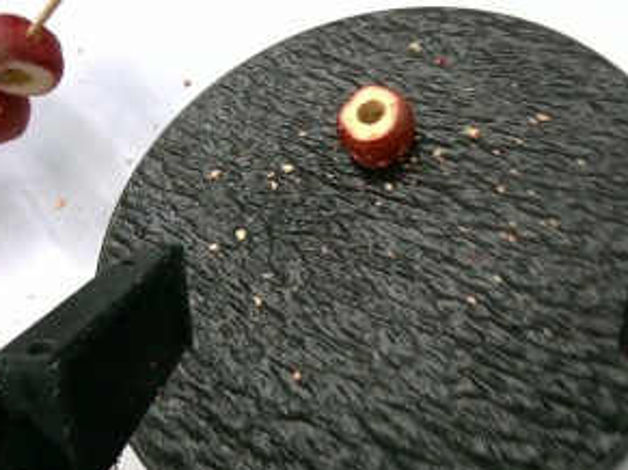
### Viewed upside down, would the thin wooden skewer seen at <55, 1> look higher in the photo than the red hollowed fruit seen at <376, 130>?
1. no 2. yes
1.

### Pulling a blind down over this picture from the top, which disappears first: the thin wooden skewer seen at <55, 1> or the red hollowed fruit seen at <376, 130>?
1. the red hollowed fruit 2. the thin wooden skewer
2.

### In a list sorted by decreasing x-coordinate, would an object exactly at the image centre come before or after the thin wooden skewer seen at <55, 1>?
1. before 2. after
1.

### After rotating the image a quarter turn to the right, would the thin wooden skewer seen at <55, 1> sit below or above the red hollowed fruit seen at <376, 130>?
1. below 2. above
2.

